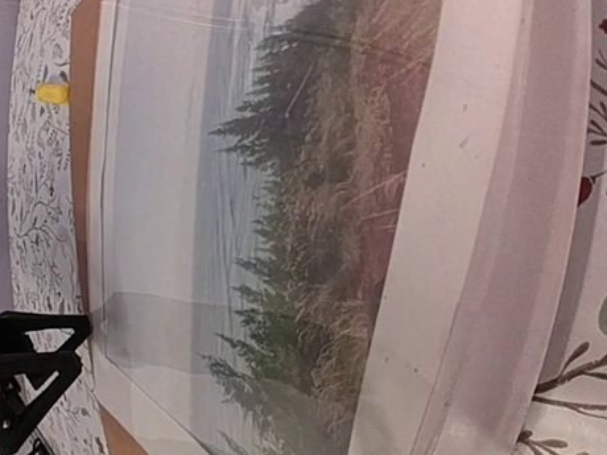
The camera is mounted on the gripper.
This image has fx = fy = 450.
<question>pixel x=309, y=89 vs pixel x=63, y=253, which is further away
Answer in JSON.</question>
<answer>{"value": "pixel x=63, y=253"}</answer>
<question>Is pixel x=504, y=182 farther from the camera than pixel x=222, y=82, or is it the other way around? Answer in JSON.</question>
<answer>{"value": "pixel x=222, y=82"}</answer>
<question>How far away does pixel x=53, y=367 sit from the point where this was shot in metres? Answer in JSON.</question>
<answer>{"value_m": 0.236}</answer>
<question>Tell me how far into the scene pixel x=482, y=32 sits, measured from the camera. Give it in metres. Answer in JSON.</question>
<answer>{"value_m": 0.110}</answer>
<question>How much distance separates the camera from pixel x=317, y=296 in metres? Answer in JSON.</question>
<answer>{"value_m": 0.157}</answer>
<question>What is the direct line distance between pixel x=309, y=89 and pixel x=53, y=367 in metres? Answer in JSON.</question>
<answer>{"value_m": 0.220}</answer>
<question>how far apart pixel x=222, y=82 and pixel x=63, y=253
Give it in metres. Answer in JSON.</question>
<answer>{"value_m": 0.270}</answer>
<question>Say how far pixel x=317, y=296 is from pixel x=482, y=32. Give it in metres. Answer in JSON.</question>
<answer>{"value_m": 0.102}</answer>
